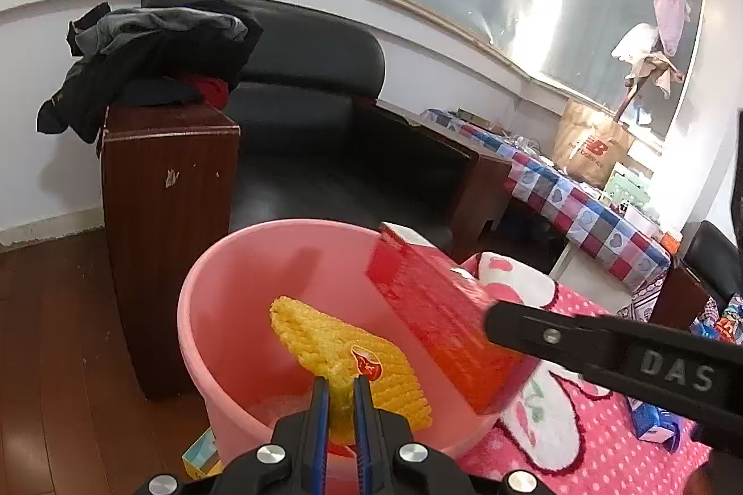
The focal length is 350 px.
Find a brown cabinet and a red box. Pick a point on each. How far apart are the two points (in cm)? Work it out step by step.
Brown cabinet: at (168, 231), depth ≈ 43.1 cm
Red box: at (436, 322), depth ≈ 17.6 cm
Difference in the image plane ≈ 30.3 cm
Depth difference = 43.1 - 17.6 = 25.5 cm
Distance = √(difference in the image plane² + depth difference²) = √(30.3² + 25.5²) = 39.6 cm
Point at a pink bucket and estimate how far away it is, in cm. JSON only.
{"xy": [225, 322], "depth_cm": 25.8}
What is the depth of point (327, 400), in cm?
10.5
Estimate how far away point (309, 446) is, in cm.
8.3
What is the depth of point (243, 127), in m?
0.80
